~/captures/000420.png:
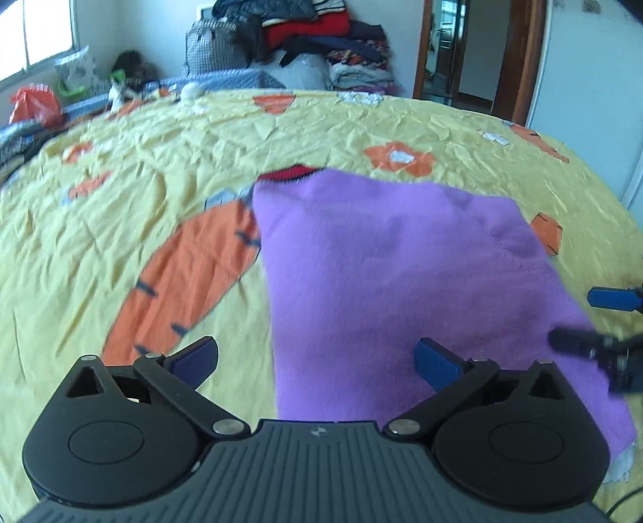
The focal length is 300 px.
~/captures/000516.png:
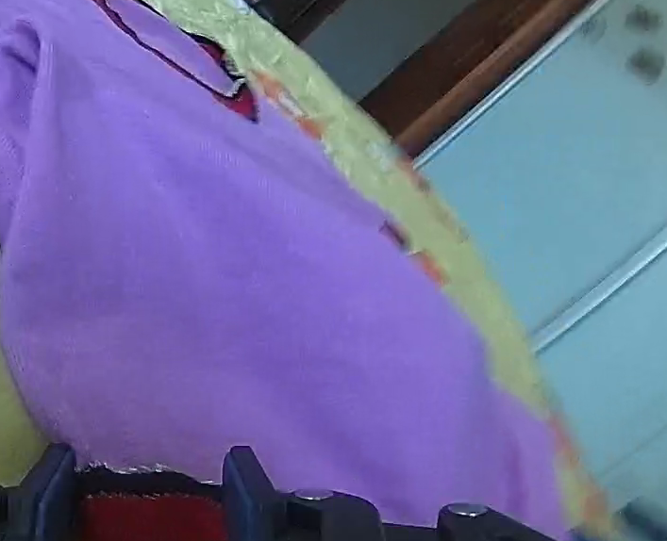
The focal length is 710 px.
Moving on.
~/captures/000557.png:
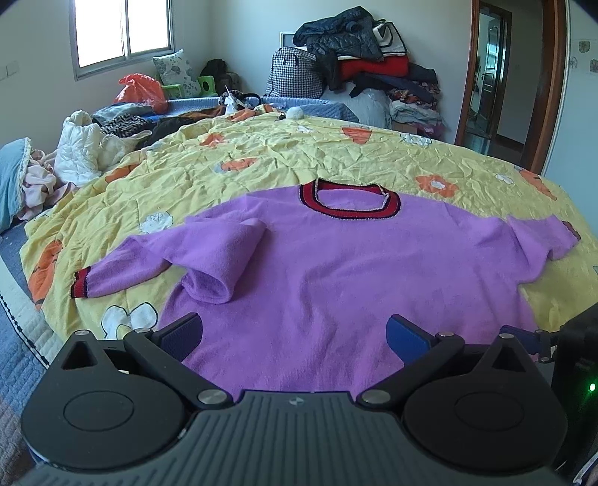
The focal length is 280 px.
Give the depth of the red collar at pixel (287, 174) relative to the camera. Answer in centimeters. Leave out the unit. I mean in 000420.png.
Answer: 29.2
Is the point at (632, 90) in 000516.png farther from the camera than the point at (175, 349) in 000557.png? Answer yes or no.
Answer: Yes.
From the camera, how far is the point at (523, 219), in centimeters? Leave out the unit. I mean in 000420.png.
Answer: 23.5
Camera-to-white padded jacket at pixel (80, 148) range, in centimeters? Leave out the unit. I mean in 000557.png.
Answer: 58.1
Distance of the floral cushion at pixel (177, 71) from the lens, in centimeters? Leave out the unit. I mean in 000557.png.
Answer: 196.7
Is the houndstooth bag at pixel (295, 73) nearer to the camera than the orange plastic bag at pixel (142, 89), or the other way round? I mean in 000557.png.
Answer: orange plastic bag
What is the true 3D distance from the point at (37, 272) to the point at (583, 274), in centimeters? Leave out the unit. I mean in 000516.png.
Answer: 125.0
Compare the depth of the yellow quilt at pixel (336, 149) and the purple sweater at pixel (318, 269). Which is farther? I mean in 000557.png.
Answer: yellow quilt
